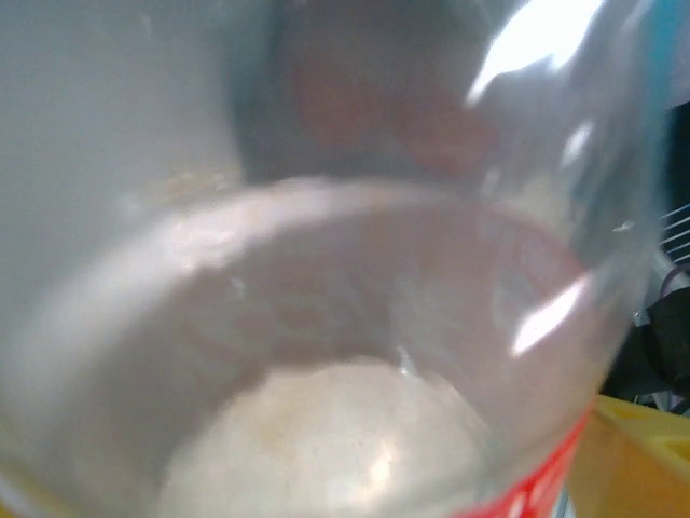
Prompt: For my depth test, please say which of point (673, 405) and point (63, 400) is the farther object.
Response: Point (673, 405)

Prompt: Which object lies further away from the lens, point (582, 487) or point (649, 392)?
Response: Point (649, 392)

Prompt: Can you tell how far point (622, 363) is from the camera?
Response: 0.410 metres

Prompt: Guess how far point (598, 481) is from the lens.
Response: 0.075 metres

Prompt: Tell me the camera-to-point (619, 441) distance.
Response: 0.069 metres

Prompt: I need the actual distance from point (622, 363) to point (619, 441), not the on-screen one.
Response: 0.417 metres

